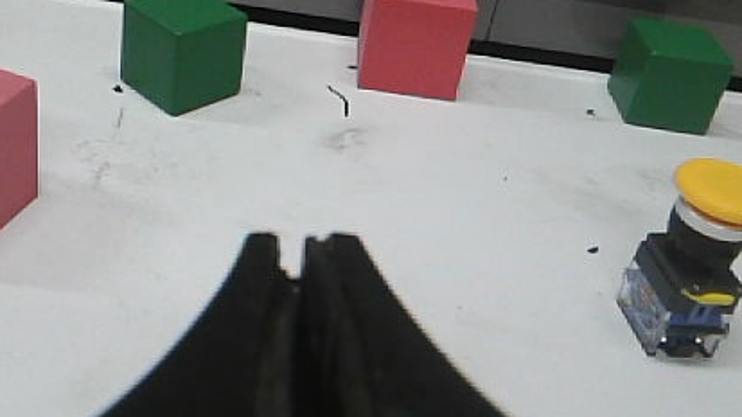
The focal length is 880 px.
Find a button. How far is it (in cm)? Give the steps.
Position in the image: (697, 254)
Edge pixels: (650, 355), (741, 165)
Apparent span = sqrt((741 - 650)^2 + (355 - 165)^2) = 211 px
True span ≈ 8.3 cm
Depth = focal length * true span / apparent span = 880 * 8.3 / 211 = 34.6 cm
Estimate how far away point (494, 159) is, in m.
0.470
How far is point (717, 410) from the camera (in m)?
0.336
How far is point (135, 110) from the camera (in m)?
0.461
